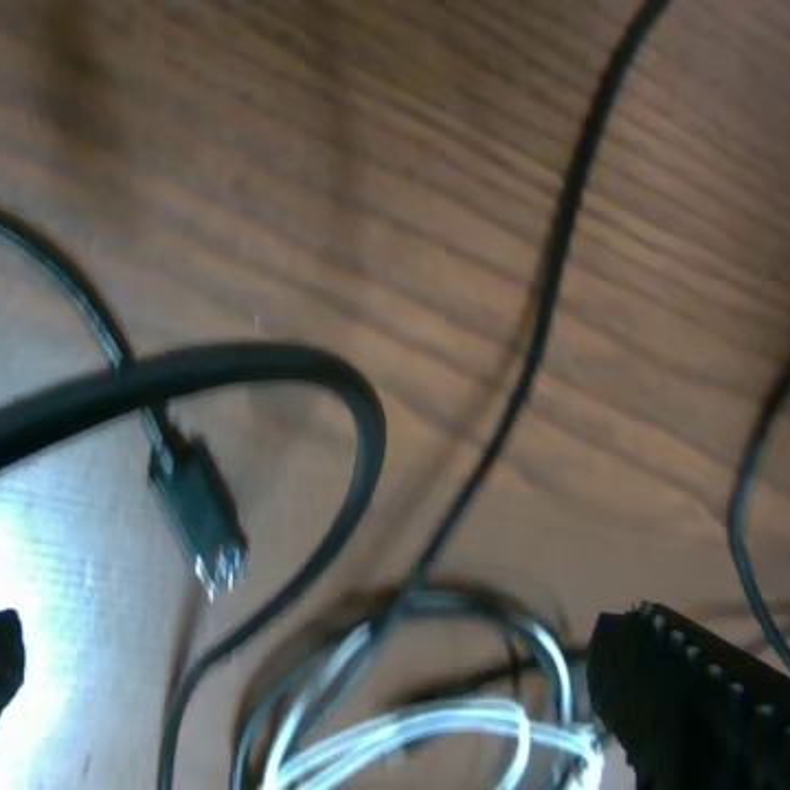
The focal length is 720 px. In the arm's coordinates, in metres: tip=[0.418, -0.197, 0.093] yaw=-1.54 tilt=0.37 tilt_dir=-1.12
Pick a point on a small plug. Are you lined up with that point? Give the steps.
Small plug: at (185, 475)
Spot straight below the gripper: (179, 415)
Offset right in the picture: about 0.000 m
Offset up in the picture: about -0.017 m
Picture right, in the arm's axes = (cos(yaw), sin(yaw)) = (cos(-1.54), sin(-1.54)) = (0.031, -1.000)
Picture up, in the arm's axes = (-sin(yaw), cos(yaw)) = (1.000, 0.031)
Move = offset right * picture right + offset up * picture up = 0.000 * (0.031, -1.000) + (-0.017) * (1.000, 0.031) = (-0.017, -0.001) m
New position = tip + move = (0.418, -0.197) + (-0.017, -0.001) = (0.401, -0.198) m
Distance to move = sqrt((-0.017)^2 + (-0.001)^2) = 0.017 m
Lined up (within 0.02 m)? 0.017 < 0.02, so yes
